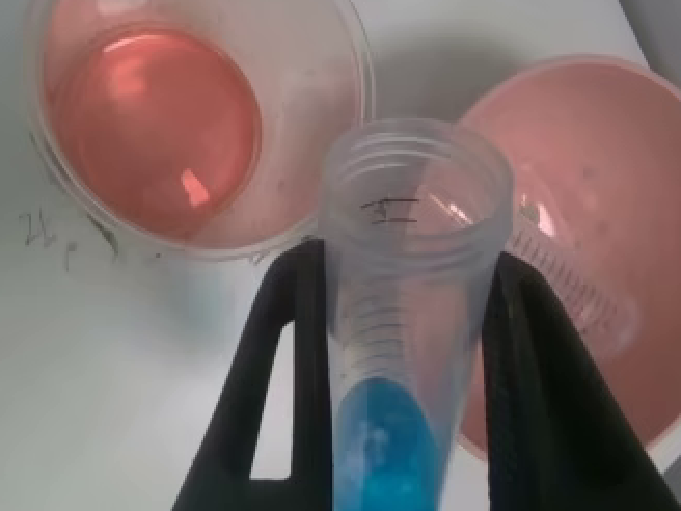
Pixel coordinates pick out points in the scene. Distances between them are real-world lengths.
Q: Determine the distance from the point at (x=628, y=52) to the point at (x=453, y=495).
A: ~22.5 cm.
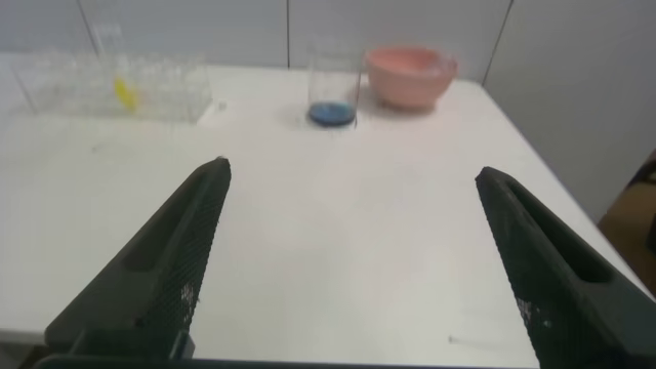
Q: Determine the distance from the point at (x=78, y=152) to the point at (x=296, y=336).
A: ~37.3 cm.
